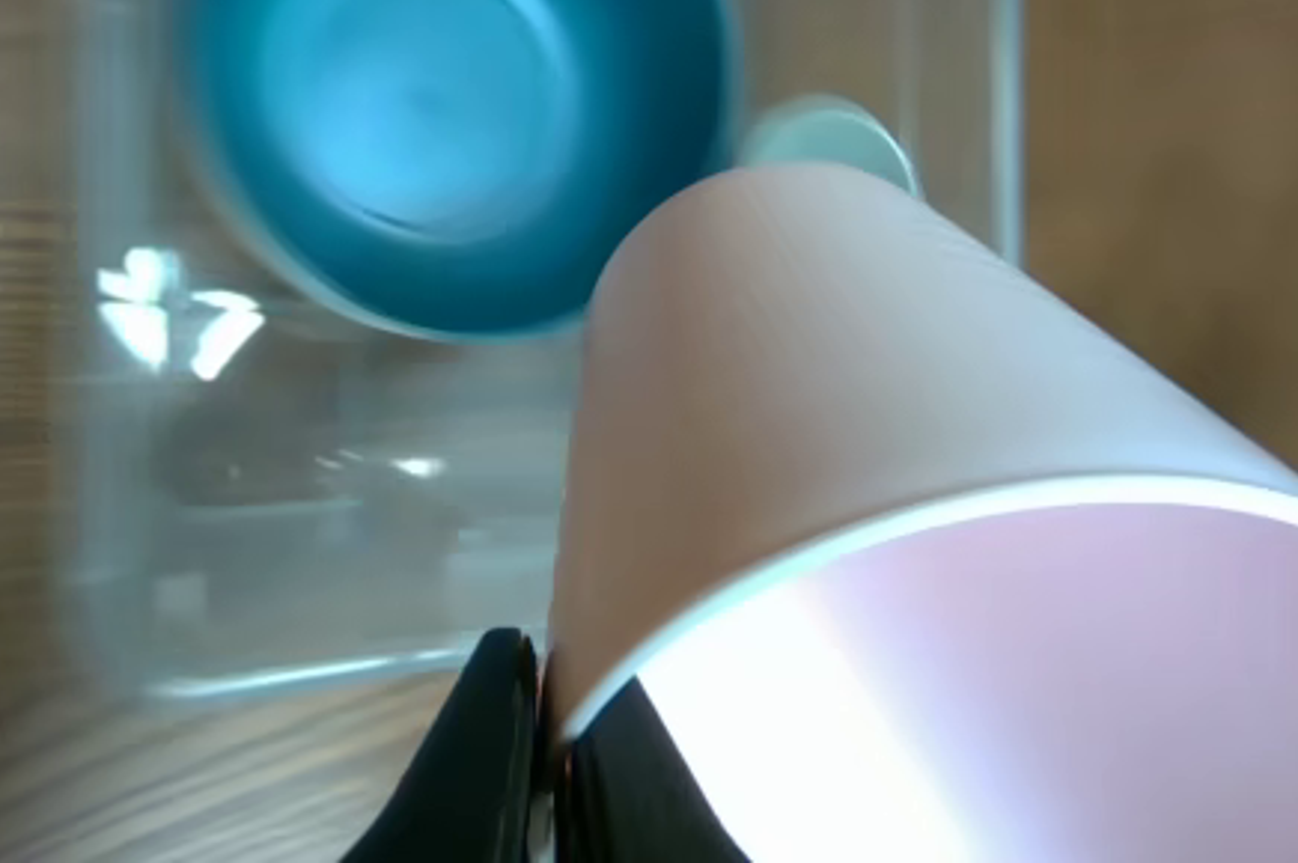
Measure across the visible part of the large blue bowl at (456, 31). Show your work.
True size ≈ 16.3 cm
Edges: (189, 65), (733, 65)
Size in pixels = 733 − 189 = 544 px
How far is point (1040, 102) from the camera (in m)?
0.495
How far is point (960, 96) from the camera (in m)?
0.474
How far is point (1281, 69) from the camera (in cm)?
57.4
